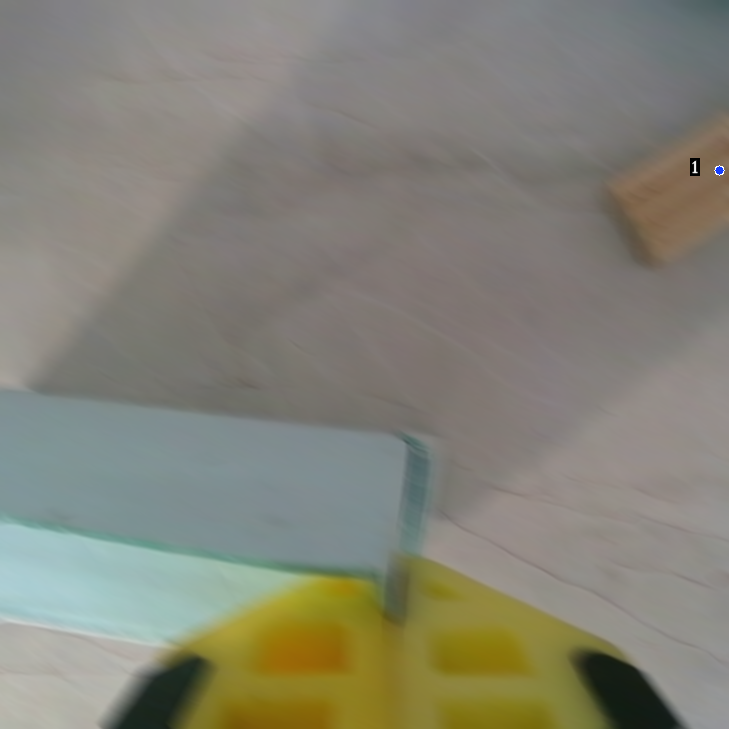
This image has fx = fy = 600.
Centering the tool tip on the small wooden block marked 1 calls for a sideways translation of 10.1 cm to the right.
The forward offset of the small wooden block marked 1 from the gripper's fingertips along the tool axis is 12.1 cm.
